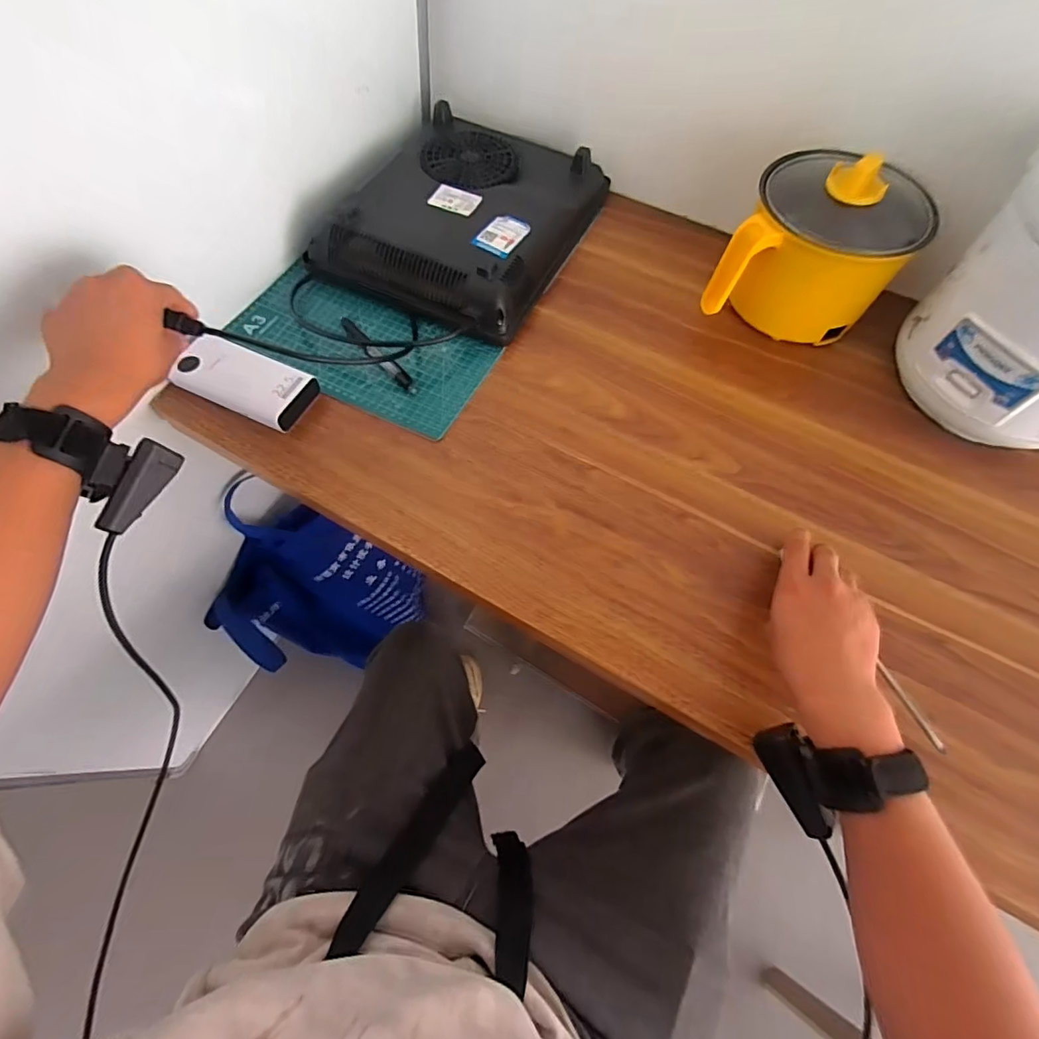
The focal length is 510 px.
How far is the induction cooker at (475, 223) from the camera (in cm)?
64.8
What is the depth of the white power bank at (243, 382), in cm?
53.0
